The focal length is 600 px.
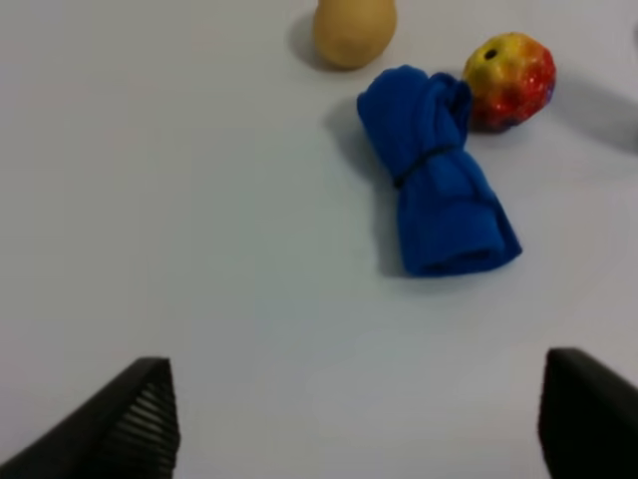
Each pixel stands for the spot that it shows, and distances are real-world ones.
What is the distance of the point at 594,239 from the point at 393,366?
0.183 m

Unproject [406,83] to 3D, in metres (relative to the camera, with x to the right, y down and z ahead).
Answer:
(0.057, -0.113, 0.427)

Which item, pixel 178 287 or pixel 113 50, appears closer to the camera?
pixel 178 287

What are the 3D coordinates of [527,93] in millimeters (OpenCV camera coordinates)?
(146, -108, 440)

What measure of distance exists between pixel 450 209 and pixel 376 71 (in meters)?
0.181

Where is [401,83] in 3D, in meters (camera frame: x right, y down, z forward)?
(0.054, -0.113, 0.428)

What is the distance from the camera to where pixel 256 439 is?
1.157 ft

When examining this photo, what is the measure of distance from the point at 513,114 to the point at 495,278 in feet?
0.413

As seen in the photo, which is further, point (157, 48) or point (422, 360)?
point (157, 48)

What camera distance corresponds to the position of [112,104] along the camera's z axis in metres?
0.479

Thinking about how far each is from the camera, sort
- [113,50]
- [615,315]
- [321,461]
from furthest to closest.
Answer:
[113,50] > [615,315] > [321,461]

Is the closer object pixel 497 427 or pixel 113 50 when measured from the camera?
pixel 497 427

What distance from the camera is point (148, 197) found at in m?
0.436

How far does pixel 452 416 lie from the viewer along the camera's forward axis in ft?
1.206

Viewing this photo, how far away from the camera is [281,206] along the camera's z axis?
0.440 m

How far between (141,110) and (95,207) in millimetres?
95

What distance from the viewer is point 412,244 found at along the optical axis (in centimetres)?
40.6

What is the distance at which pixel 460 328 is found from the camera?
1.307 feet

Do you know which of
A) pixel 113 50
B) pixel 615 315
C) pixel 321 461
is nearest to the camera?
pixel 321 461

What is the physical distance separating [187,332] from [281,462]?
10.0 cm

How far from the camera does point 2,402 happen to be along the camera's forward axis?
1.162 feet

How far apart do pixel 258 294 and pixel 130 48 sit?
25.6cm

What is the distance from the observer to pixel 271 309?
15.61 inches
